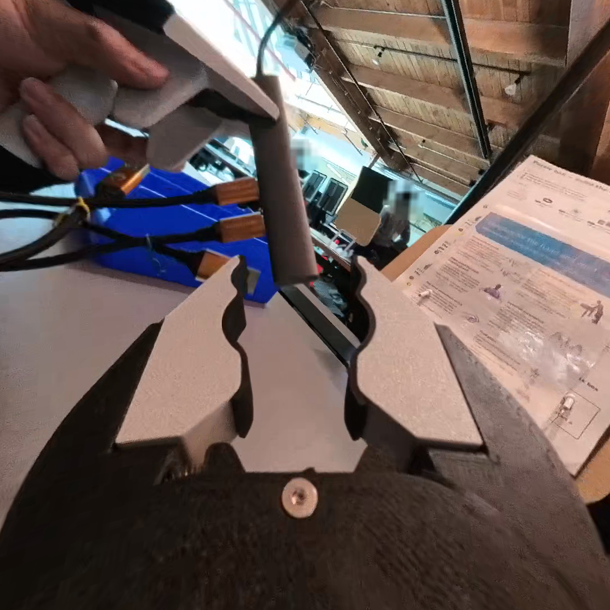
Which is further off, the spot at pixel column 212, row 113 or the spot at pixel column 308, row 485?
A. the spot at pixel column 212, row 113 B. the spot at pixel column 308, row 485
A. the spot at pixel column 212, row 113
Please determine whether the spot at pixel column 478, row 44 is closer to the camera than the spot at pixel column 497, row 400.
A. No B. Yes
A. No
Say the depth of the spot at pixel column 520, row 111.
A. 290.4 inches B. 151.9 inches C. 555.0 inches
B. 151.9 inches
